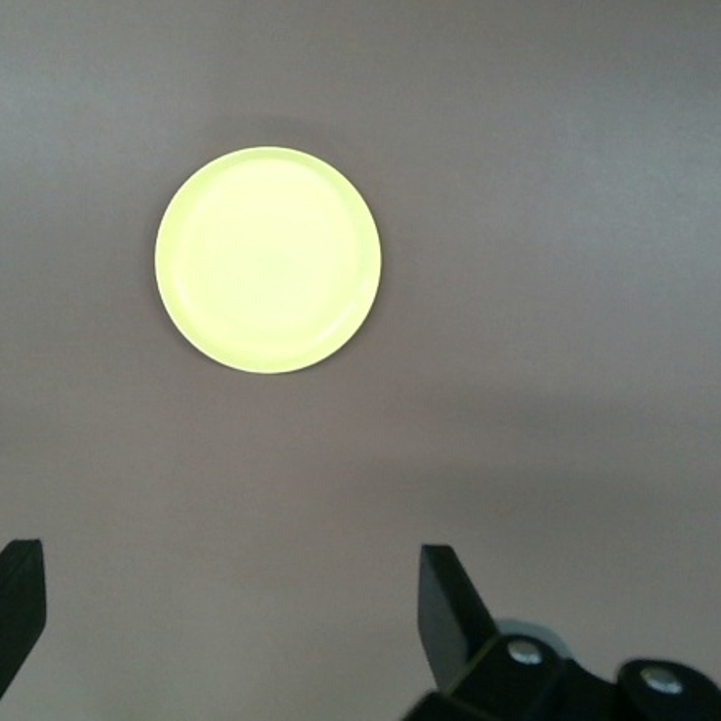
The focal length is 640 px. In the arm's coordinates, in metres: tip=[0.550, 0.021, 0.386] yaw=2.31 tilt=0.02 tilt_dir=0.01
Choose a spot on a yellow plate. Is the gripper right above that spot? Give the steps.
Yellow plate: at (267, 242)
Going straight down, the gripper lands at: (270, 338)
Error right in the picture ≈ -0.002 m
Error up in the picture ≈ 0.081 m
Picture right, in the arm's axes = (cos(yaw), sin(yaw)) = (cos(2.31), sin(2.31)) = (-0.674, 0.739)
Picture up, in the arm's axes = (-sin(yaw), cos(yaw)) = (-0.739, -0.674)
Move = error right × picture right + error up × picture up = -0.002 × (-0.674, 0.739) + 0.081 × (-0.739, -0.674) = (-0.059, -0.056) m
Target = tip + move = (0.550, 0.021) + (-0.059, -0.056) = (0.491, -0.035) m
Distance to move = √((-0.059)² + (-0.056)²) = 0.081 m
Lined up (within 0.02 m)? 0.081 ≥ 0.02, so no
